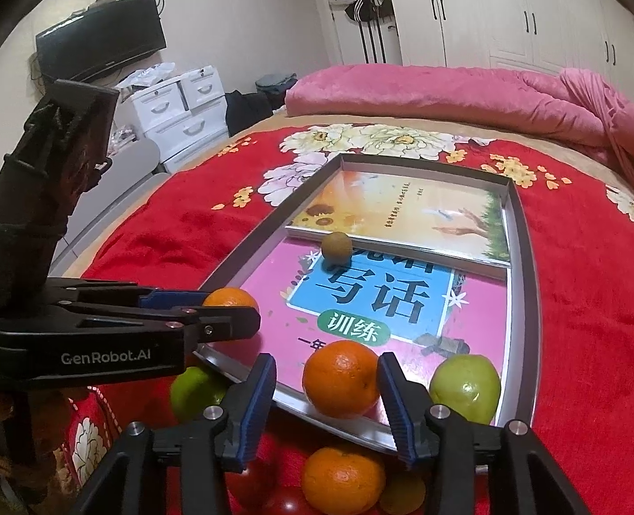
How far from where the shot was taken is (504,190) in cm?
25.4

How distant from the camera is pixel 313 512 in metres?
0.088

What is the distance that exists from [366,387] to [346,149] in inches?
14.96

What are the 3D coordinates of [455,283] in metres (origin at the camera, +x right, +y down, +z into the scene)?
(0.105, 0.018, 0.187)

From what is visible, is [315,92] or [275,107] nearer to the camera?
[315,92]

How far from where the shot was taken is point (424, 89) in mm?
551

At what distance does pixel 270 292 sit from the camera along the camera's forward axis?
21.7cm

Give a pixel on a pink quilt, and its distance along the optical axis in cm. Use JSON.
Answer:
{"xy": [465, 94], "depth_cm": 49.8}

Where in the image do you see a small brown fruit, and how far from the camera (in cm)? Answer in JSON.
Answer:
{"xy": [336, 246], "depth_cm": 21.4}

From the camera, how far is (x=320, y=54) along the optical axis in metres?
2.533

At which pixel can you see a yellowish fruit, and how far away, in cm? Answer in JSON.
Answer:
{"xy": [403, 494], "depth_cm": 8.7}

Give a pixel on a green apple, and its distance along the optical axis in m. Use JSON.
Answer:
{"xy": [465, 388], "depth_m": 0.096}

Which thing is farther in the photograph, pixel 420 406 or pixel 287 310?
pixel 287 310

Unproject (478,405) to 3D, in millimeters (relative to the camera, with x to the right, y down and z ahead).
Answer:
(69, 62, 89)

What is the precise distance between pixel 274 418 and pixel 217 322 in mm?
70

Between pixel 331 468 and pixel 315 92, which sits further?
pixel 315 92

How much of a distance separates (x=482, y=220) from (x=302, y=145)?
0.329 m

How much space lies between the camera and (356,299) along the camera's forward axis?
0.194m

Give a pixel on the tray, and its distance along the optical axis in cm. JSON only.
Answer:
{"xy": [524, 263], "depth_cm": 16.8}

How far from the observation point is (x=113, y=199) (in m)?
0.928

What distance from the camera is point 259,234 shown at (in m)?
0.243

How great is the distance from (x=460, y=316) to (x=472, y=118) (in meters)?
0.572
